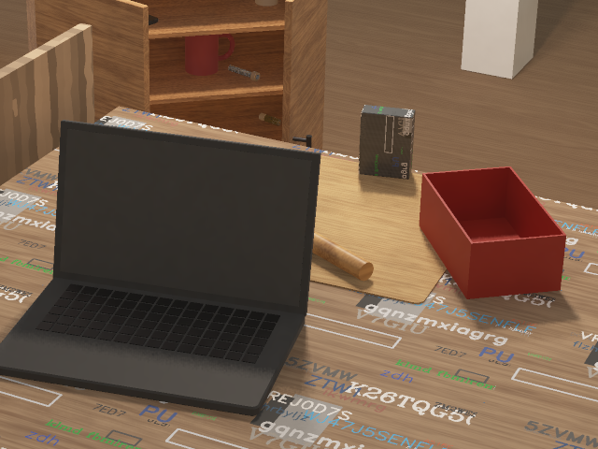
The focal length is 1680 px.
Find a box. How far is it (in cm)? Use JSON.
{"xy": [386, 141], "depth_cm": 233.0}
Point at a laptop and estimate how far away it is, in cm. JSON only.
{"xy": [172, 268], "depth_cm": 201.3}
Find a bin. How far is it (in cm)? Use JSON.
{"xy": [491, 218], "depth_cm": 224.1}
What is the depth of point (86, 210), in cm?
202.4
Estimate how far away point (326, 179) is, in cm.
234.4
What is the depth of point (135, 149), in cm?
199.3
